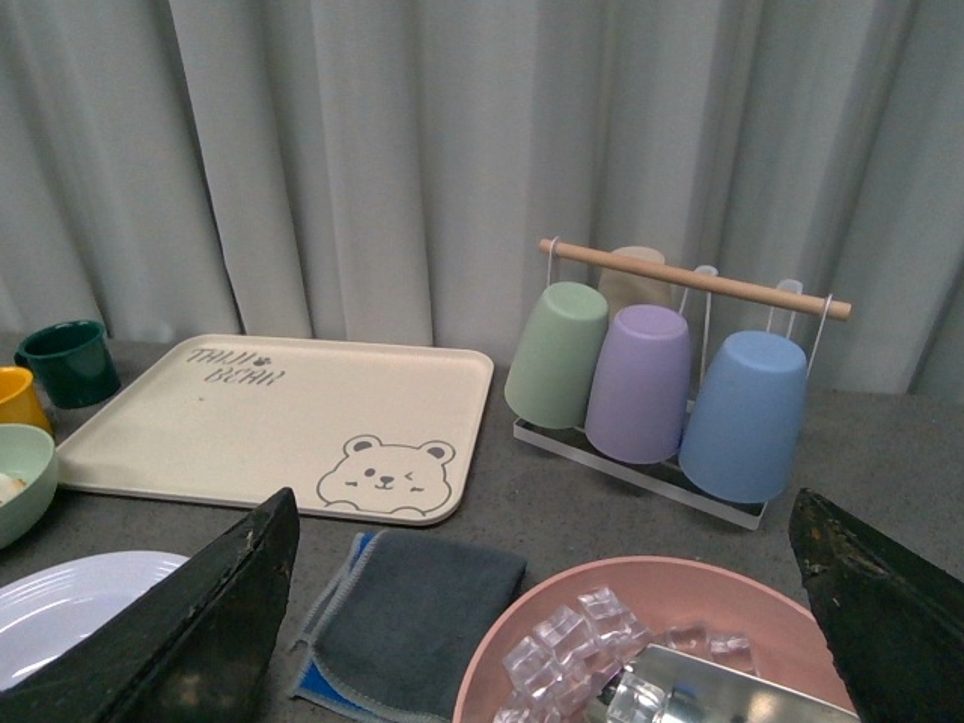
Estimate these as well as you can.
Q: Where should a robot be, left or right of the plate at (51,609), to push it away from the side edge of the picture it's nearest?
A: Left
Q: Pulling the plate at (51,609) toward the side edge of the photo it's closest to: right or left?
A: Left
